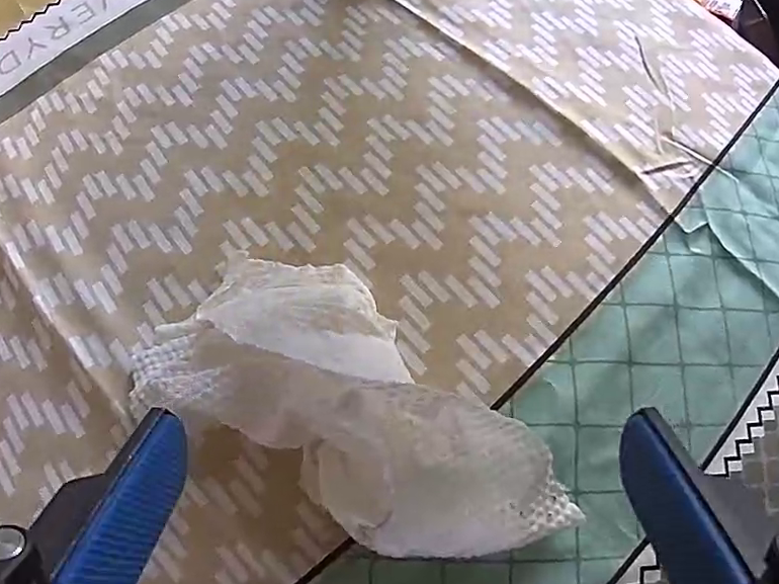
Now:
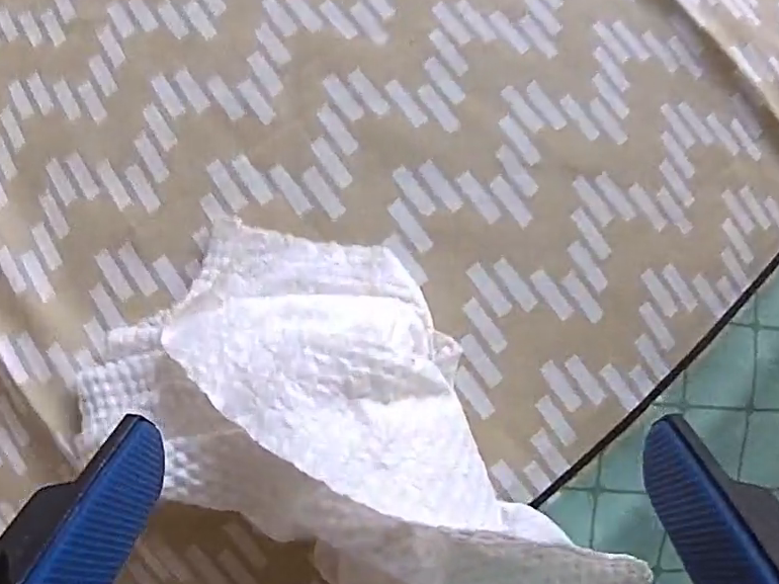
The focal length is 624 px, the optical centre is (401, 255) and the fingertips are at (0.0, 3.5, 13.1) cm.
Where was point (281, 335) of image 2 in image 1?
[274, 303]
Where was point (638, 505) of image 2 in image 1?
[550, 435]
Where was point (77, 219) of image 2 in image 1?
[134, 260]
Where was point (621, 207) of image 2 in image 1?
[505, 233]
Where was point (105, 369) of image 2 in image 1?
[153, 349]
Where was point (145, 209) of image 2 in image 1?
[182, 252]
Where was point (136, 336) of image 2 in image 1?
[176, 327]
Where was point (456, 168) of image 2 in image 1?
[388, 217]
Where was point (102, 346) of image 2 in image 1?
[150, 338]
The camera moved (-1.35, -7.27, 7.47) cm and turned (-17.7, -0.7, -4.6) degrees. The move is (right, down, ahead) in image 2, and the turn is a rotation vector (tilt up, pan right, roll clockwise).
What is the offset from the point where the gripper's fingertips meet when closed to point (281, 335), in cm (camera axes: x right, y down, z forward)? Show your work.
In image 1: (274, 303)
Lens distortion: small
Corrected for the turn = (274, 303) rotated by (17.7, 0.7, 4.6) degrees = (283, 97)
Disparity in y = 97 - 335 = -238 px
Pixels from centre = 97 - 255 = -158 px
Depth = (focal length * move down - pixels from centre * move ahead) / disparity = (624 * (-7.27) - (-158) * 7.47) / (-238) = (-4536.48 - (-1180.26)) / (-238) = -3356.22 / (-238) = 14.1 cm
Right of the camera = (x - centre x) * depth / focal length = (281 - 401) * 14.1 / 624 = -2.7 cm
Down from the camera = (y - centre y) * depth / focal length = (335 - 255) * 14.1 / 624 = 1.8 cm
From the fingertips = (right, down, depth) - fingertips = (-2.7, 1.8, 14.1) - (0.0, 3.5, 13.1) = (-2.7, -1.7, 1.0) cm
Would closing now pinch that exact spot? maybe
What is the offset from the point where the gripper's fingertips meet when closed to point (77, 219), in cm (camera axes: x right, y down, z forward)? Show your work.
In image 1: (134, 260)
Lens distortion: large, but it mostly cancels out here
Corrected for the turn = (134, 260) rotated by (17.7, 0.7, 4.6) degrees = (138, 39)
Disparity in y = 39 - 219 = -180 px
Pixels from centre = 39 - 255 = -216 px
Depth = (focal length * move down - pixels from centre * move ahead) / disparity = (624 * (-7.27) - (-216) * 7.47) / (-180) = (-4536.48 - (-1613.52)) / (-180) = -2922.96 / (-180) = 16.2 cm
Right of the camera: about -9.3 cm
Down from the camera: about -1.1 cm
From the fingertips = (right, down, depth) - fingertips = (-9.3, -1.1, 16.2) - (0.0, 3.5, 13.1) = (-9.3, -4.6, 3.1) cm
Would closing now pinch that exact spot? no
